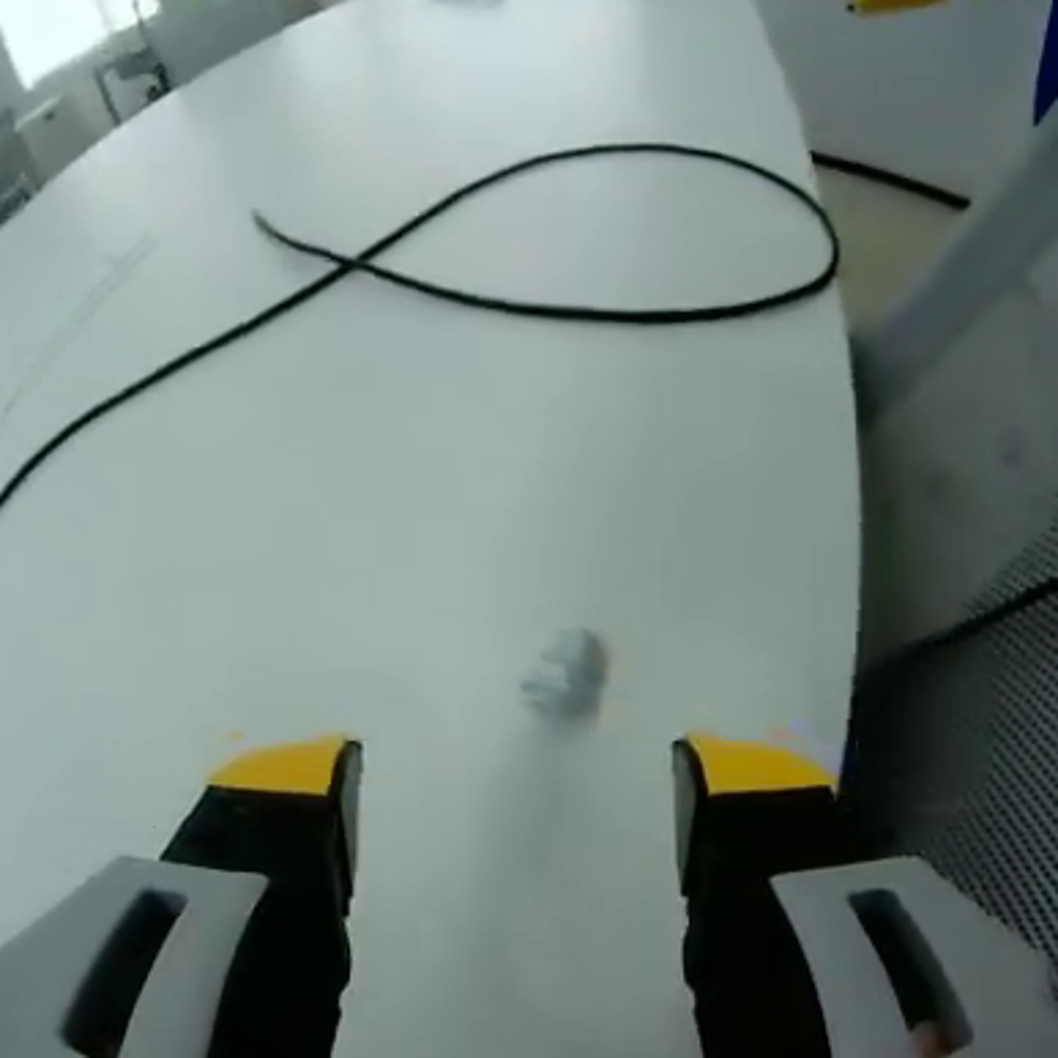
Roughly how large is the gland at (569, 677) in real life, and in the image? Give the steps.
Real size ≈ 3.4 cm
Edge pixels: (541, 711), (601, 640)
Apparent size = √((601 - 541)² + (711 - 640)²) = 93 px
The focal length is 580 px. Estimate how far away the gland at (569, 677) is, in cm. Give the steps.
Depth = focal length · real size / apparent size = 580 · 3.4 / 93 = 21.2 cm
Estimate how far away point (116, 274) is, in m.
0.403
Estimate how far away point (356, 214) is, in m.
0.387
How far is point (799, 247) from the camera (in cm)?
32.8
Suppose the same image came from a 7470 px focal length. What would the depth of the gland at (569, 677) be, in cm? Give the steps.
Depth = focal length · real size / apparent size = 7470 · 3.4 / 93 = 273.1 cm
